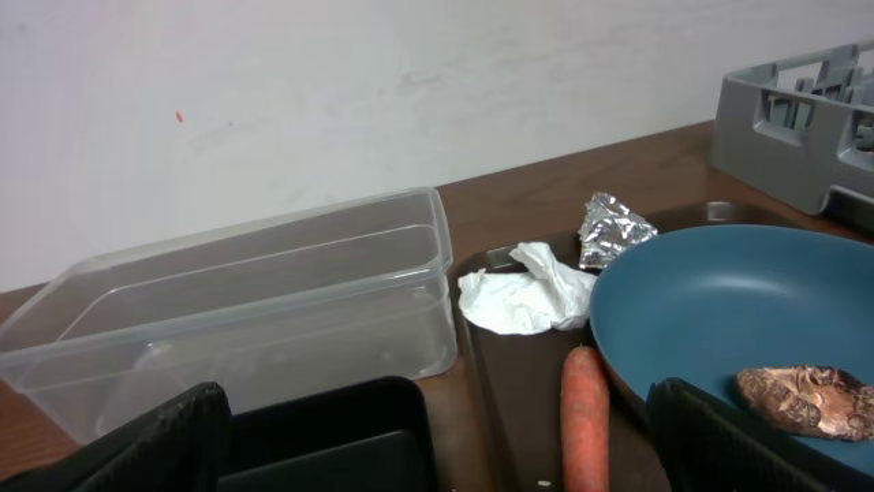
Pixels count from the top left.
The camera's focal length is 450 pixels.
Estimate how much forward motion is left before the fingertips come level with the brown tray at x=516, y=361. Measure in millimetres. 178 millimeters more.
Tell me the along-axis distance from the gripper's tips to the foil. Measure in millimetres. About 291 millimeters along the axis.
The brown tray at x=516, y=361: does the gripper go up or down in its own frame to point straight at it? Shift down.
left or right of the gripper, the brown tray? Right, no doubt.
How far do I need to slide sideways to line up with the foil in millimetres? About 156 millimeters to the right.
